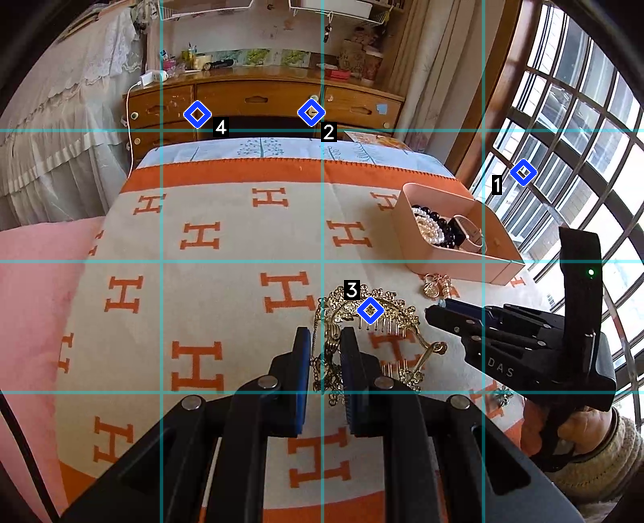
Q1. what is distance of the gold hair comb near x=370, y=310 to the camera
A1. I'd say 13.9 cm.

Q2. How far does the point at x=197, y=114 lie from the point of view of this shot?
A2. Somewhere near 75.5 cm.

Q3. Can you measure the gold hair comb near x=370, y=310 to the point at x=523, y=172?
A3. Approximately 85.2 cm.

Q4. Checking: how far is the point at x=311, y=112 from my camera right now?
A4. About 83.7 cm from the camera.

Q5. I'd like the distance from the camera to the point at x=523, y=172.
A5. Roughly 56.6 cm.

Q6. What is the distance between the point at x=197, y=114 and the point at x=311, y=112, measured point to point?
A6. It's about 46.8 cm.

